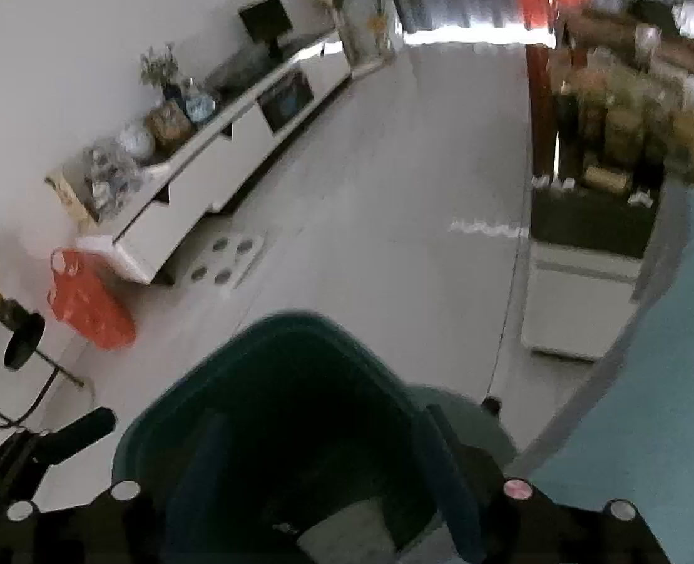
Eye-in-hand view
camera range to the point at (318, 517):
31 centimeters
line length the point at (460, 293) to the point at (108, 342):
125 centimeters
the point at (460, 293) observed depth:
107 centimeters
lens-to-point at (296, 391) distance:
30 centimeters
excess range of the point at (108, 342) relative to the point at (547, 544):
118 centimeters
